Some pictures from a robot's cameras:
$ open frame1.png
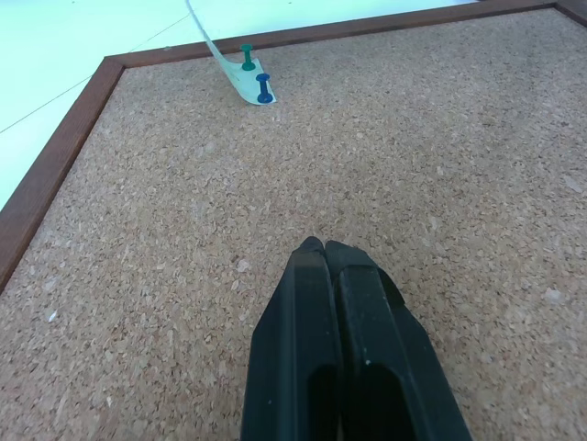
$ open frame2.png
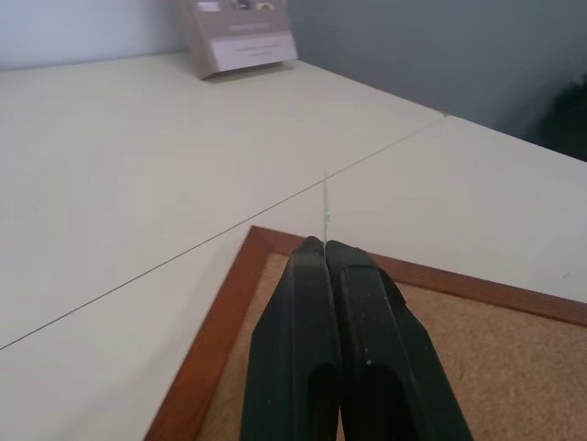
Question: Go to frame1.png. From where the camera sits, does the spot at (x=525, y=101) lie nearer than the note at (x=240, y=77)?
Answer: yes

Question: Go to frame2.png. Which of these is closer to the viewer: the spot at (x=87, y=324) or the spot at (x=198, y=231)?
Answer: the spot at (x=87, y=324)

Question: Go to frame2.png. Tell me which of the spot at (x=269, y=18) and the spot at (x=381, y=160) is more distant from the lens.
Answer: the spot at (x=269, y=18)

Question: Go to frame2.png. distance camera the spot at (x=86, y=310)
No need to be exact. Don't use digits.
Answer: seven inches

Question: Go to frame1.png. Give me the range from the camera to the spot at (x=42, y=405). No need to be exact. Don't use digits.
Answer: three inches

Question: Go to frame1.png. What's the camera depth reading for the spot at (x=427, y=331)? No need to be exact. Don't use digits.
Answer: four inches

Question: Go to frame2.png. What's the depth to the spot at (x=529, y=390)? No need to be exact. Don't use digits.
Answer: seven inches

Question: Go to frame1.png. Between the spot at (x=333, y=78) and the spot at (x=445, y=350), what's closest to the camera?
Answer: the spot at (x=445, y=350)

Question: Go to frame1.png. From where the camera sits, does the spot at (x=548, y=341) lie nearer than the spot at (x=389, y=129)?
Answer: yes

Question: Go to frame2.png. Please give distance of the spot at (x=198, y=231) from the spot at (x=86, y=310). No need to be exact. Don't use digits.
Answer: three inches

